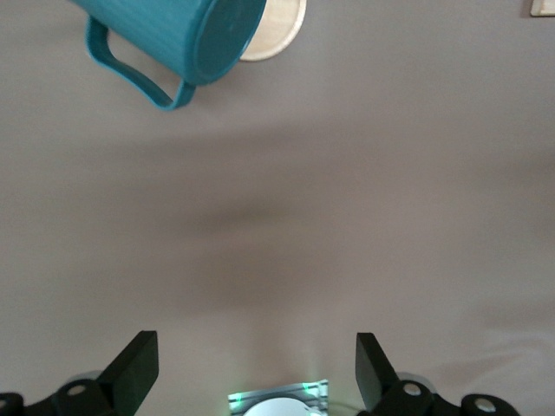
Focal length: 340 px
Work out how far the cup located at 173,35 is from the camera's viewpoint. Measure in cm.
20 cm.
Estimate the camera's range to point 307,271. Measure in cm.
Approximately 55 cm.
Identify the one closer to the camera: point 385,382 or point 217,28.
Point 385,382, by the look of it.
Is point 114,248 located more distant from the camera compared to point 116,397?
Yes.
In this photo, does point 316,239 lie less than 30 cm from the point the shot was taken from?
No.
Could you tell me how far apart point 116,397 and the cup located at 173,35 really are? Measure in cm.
19 cm or so.
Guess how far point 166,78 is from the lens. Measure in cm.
About 41 cm.
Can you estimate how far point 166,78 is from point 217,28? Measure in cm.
Roughly 23 cm in a straight line.
